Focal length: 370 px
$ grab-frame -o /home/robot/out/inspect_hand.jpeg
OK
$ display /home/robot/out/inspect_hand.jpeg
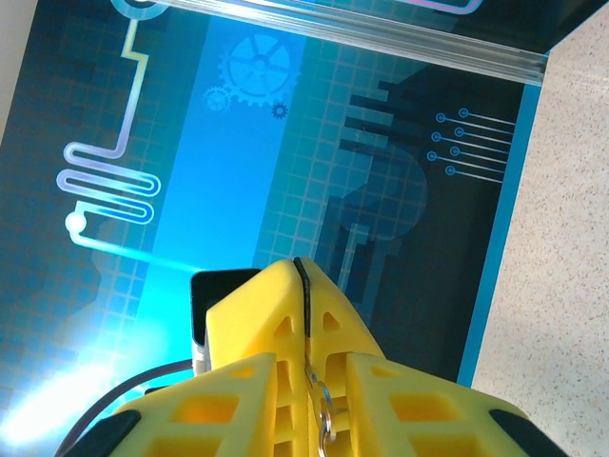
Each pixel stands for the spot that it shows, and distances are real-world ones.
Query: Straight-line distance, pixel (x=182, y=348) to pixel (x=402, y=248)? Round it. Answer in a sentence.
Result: The distance of pixel (x=182, y=348) from pixel (x=402, y=248) is about 45cm.
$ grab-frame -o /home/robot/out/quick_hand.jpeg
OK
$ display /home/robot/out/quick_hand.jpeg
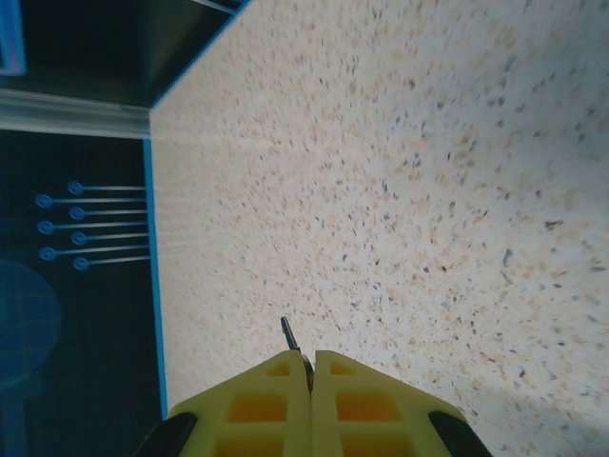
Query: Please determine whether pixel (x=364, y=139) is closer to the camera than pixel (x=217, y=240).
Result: yep
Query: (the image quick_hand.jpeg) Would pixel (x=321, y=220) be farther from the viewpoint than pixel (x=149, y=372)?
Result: nope
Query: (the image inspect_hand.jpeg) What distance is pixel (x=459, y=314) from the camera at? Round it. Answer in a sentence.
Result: Pixel (x=459, y=314) lies at roughly 67cm from the camera.
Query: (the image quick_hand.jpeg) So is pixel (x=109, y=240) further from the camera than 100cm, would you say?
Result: nope
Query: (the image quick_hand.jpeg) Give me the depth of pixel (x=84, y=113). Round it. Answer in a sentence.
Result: The estimated depth of pixel (x=84, y=113) from the camera is 52cm.
